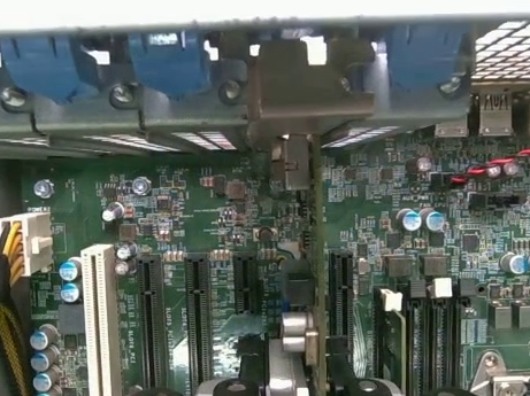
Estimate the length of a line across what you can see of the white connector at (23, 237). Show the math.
Physical span ~ 2.4 cm
Endpoints: (21, 213), (28, 276)
Span in pixels = sqrt((28 - 21)**2 + (276 - 213)**2) = 63 px
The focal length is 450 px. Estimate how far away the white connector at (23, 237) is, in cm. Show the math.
Depth = focal length * physical span / span in pixels = 450 * 2.4 / 63 = 17.1 cm
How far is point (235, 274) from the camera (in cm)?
19.2
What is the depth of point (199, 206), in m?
0.194
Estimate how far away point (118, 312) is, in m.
0.195
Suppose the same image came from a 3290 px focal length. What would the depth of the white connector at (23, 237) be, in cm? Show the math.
Depth = focal length * physical span / span in pixels = 3290 * 2.4 / 63 = 125.3 cm
